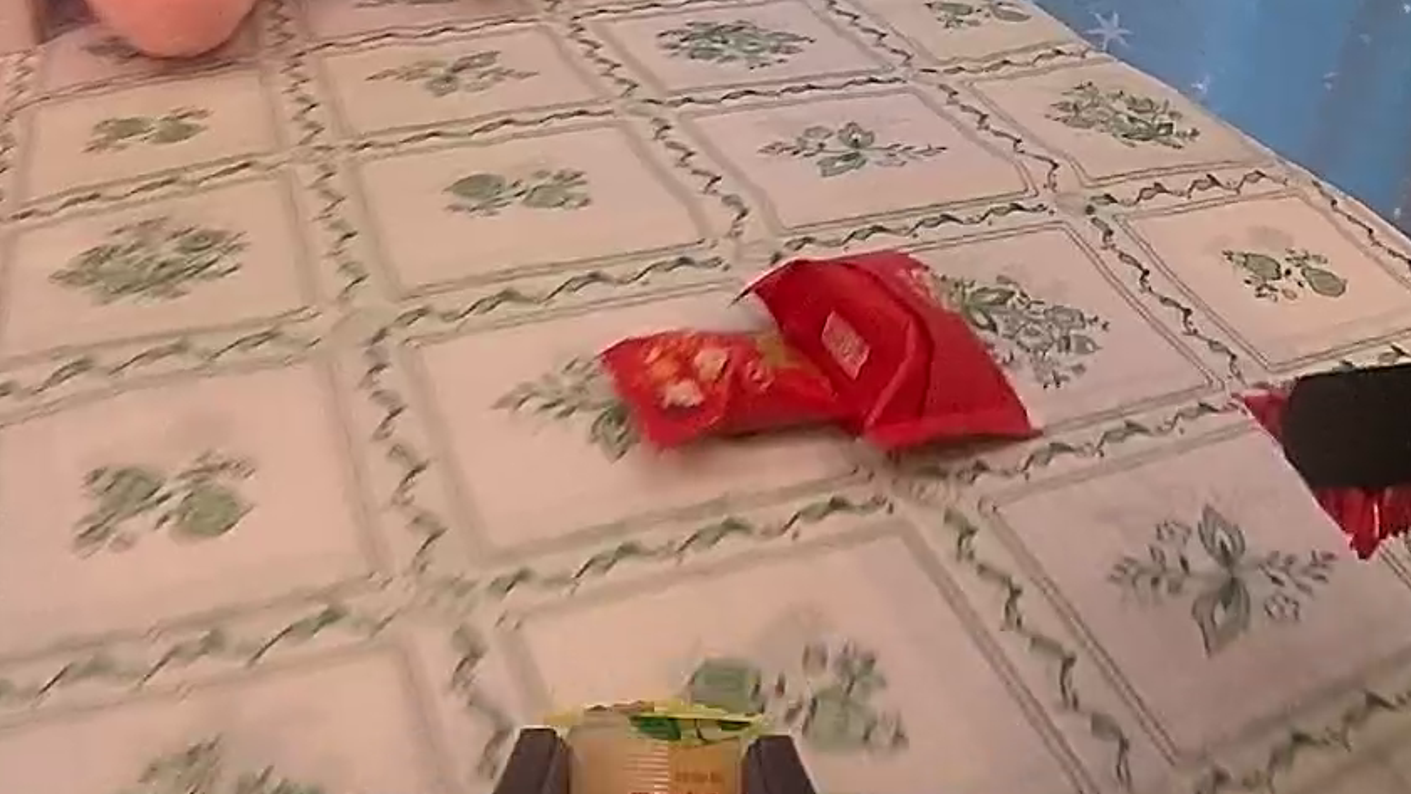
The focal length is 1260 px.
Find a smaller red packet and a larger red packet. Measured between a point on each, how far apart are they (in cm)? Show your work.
Smaller red packet: at (712, 385), depth ≈ 25.5 cm
Larger red packet: at (906, 363), depth ≈ 25.5 cm
Difference across the image ≈ 4.0 cm
Depth difference = 25.5 − 25.5 = 0.0 cm
Straight-line distance = √(difference across the image² + depth difference²) = √(4.0² + 0.0²) = 4.0 cm
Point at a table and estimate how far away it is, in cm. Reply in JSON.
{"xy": [292, 469], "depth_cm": 25.1}
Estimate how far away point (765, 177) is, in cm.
34.5
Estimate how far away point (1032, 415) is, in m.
0.274
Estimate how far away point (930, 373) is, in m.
0.257
